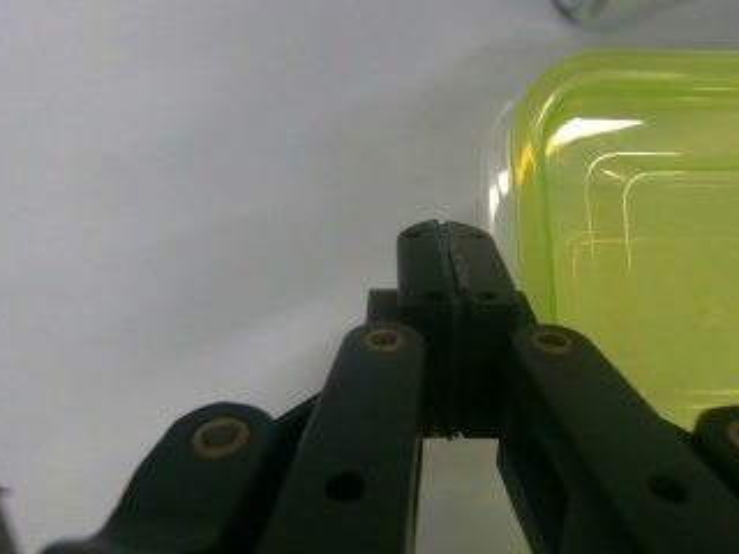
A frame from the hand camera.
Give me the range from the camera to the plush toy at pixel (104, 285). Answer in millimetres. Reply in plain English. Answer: This image doesn't seem to have a plush toy in it.
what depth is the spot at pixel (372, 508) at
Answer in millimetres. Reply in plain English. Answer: Somewhere near 50 mm.
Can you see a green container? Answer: yes
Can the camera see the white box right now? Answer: no
